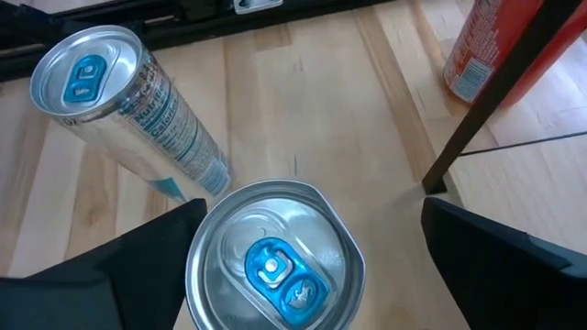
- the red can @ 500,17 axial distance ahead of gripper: 0.10 m
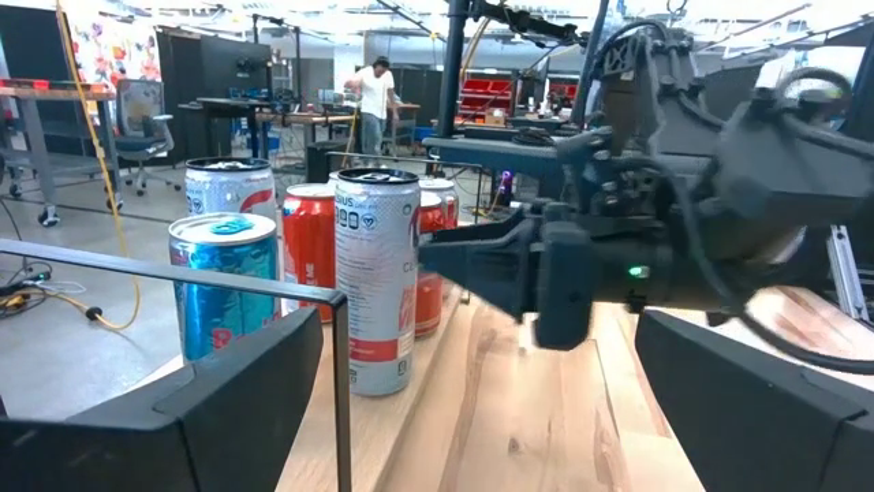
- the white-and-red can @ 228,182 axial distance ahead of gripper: 0.19 m
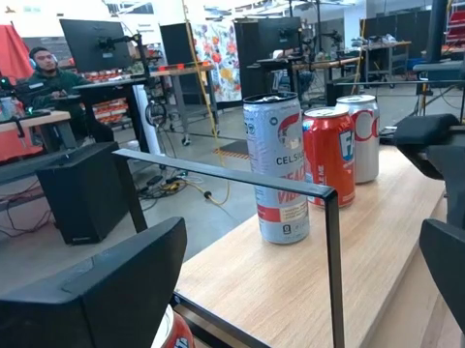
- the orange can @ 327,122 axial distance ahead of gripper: 0.28 m
